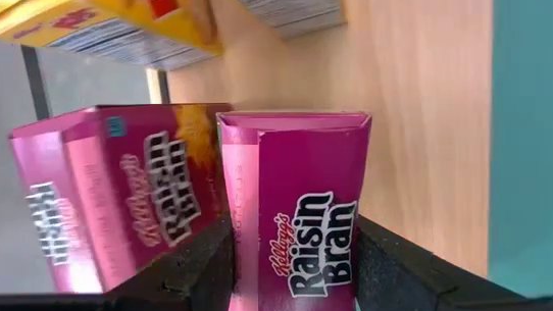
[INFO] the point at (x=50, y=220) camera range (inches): 4.4
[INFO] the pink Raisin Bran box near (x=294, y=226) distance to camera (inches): 3.4
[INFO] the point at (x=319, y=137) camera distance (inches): 3.3
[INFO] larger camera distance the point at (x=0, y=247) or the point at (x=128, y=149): point at (x=0, y=247)
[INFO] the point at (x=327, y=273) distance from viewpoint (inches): 3.4
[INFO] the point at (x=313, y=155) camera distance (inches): 3.3
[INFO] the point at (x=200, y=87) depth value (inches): 8.8
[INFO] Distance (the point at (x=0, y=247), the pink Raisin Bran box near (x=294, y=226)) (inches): 79.6
